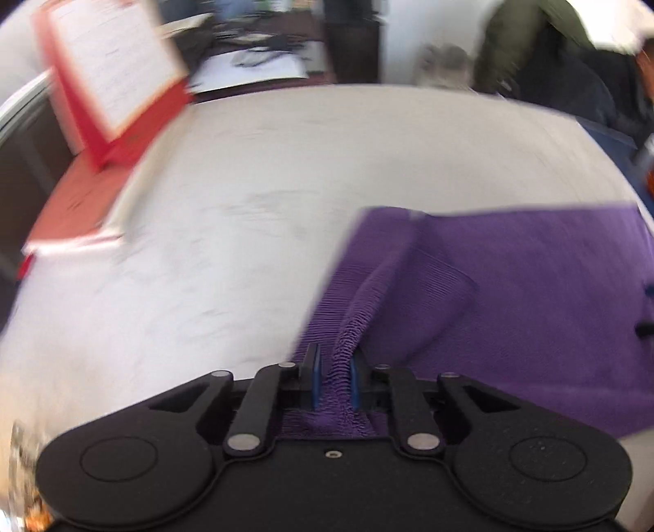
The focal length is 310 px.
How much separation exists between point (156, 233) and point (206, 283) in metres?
0.09

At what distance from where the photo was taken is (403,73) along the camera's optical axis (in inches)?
60.40

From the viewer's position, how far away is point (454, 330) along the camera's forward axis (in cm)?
20.4

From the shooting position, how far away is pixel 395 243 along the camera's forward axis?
0.704 feet

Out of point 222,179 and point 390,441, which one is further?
point 222,179

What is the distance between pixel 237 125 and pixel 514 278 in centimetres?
37.9

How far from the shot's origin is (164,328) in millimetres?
212

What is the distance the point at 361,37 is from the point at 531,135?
128.5 centimetres

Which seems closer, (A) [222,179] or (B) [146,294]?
(B) [146,294]

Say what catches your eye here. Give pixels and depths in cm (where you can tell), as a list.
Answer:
- purple towel [531, 295]: 21.7 cm
- dark jacket [572, 82]

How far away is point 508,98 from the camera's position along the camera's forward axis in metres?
0.94

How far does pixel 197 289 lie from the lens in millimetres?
230

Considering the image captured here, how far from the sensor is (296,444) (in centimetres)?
6.0

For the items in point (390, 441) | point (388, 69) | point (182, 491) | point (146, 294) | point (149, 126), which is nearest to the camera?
point (182, 491)

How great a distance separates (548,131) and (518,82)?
0.86 metres

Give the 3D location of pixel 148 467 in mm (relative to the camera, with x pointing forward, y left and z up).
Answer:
(45, 38, -38)

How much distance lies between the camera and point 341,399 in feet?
0.48

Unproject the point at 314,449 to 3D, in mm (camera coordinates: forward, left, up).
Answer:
(59, 4, -37)
